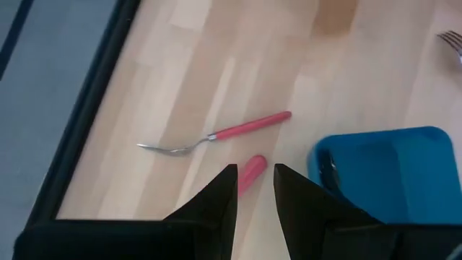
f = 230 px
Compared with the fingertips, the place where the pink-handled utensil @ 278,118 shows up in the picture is higher.
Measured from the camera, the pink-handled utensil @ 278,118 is 28.6cm away.
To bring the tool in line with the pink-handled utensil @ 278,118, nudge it right.
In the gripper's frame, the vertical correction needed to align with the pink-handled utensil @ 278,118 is 2.6cm down.
